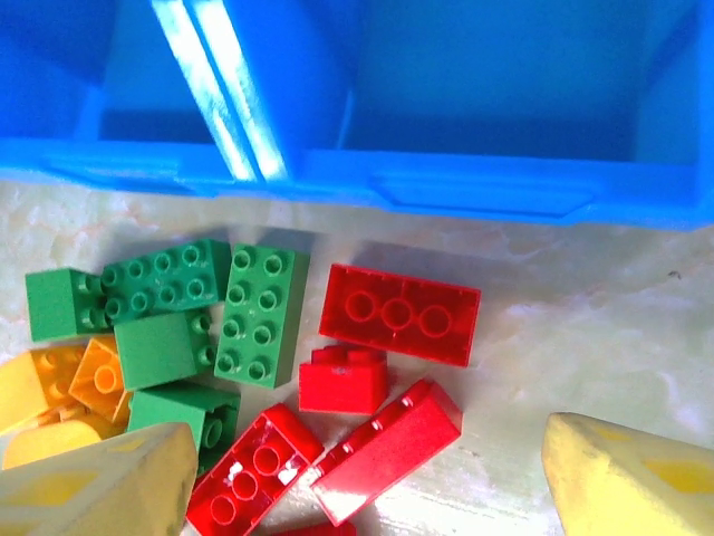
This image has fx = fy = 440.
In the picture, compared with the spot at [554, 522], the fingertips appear higher.
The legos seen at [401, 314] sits 0.184 m from the camera.
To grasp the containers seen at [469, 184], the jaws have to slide right.
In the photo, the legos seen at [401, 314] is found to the right of the gripper.
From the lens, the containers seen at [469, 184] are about 0.148 m away.
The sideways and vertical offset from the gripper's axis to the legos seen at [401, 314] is 0.015 m to the right and 0.023 m down.
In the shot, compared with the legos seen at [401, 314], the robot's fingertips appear lower.
